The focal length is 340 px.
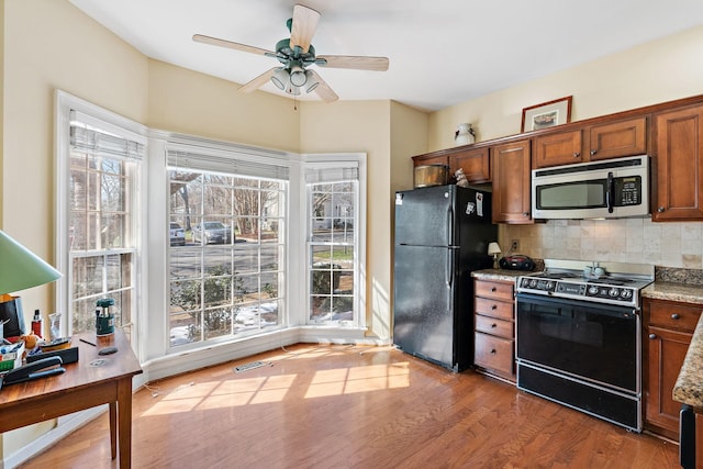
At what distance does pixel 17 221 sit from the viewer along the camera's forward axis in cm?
195

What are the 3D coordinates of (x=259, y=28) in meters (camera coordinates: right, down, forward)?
(-0.67, -1.50, 2.49)

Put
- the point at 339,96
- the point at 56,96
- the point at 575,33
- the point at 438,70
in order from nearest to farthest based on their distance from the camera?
the point at 56,96 → the point at 575,33 → the point at 438,70 → the point at 339,96

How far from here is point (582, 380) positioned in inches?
97.4

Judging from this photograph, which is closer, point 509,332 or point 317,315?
point 509,332

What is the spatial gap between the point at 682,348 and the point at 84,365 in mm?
3310

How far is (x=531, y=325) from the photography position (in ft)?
9.07

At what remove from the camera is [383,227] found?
385 centimetres

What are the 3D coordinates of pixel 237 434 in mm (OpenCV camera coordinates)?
(-742, 1305, 2234)

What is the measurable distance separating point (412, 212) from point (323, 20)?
188 cm

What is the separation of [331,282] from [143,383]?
2.00 metres

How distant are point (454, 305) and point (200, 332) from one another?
2441 mm

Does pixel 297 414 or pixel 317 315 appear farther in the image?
pixel 317 315

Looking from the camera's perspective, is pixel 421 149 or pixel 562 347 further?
pixel 421 149

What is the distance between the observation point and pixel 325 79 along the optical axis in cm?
332

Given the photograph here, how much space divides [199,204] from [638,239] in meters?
3.80

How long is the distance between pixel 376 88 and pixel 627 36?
2.05 metres

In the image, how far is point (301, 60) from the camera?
2.34 meters

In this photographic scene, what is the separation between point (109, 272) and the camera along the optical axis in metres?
2.67

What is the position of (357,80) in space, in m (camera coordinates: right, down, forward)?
(0.06, -1.50, 3.34)

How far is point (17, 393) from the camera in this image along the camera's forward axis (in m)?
1.32

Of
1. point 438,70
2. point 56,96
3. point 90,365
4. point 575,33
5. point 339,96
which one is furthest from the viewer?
point 339,96

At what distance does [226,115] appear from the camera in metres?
3.39
